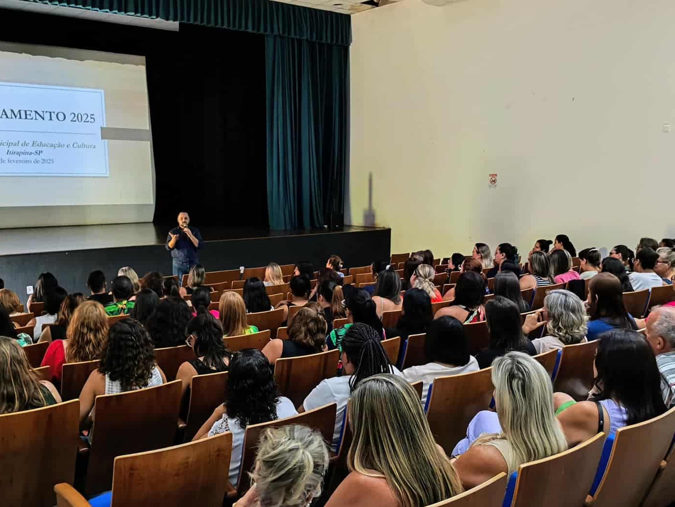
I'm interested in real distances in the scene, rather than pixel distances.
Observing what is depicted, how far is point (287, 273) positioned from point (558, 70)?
15.8ft

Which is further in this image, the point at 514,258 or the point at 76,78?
the point at 76,78

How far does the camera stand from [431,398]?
2.98 meters

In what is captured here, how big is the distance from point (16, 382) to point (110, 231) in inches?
381

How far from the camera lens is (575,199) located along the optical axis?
999cm

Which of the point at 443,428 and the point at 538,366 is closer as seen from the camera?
the point at 538,366

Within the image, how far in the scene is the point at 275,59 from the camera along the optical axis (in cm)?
1286

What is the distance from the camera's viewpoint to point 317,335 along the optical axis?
12.3 feet

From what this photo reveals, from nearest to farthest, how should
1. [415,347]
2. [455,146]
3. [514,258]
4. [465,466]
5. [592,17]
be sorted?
[465,466] < [415,347] < [514,258] < [592,17] < [455,146]

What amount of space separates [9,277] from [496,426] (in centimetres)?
780

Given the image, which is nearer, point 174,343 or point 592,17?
point 174,343

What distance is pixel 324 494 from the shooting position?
2785 mm

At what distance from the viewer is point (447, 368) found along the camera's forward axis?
3176mm

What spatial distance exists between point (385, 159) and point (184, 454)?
11.1m

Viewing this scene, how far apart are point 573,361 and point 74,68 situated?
11053 millimetres

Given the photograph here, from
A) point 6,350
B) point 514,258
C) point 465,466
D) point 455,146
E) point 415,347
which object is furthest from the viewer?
point 455,146

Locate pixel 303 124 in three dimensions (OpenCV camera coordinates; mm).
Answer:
(-651, -2441, 13228)

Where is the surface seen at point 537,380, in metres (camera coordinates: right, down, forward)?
(0.61, 0.39, 2.13)

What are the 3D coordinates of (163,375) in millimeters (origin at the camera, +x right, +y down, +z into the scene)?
(-957, 671, 3758)

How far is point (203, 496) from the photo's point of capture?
236cm

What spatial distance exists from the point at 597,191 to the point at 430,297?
582cm

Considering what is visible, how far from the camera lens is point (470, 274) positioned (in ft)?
15.2

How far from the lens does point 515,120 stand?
10.7m
